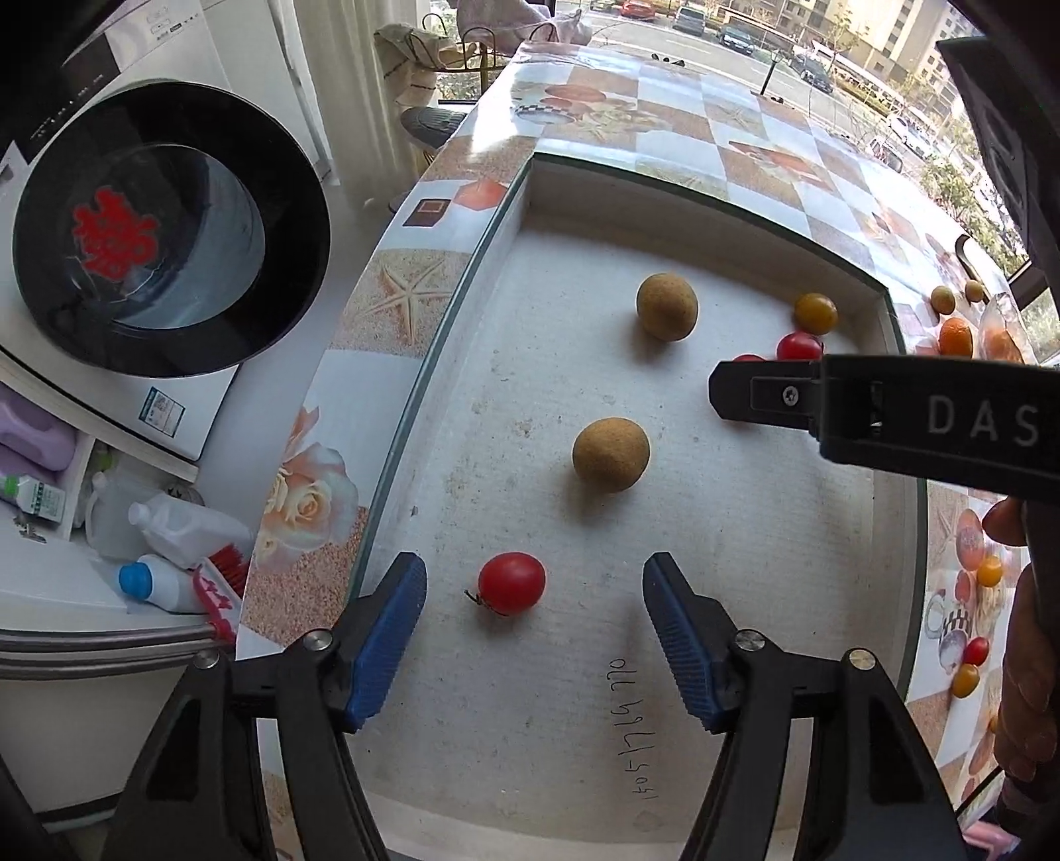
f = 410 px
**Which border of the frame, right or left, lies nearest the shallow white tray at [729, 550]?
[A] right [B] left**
[A] right

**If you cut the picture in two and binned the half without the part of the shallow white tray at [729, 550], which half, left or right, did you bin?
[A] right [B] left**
[B] left

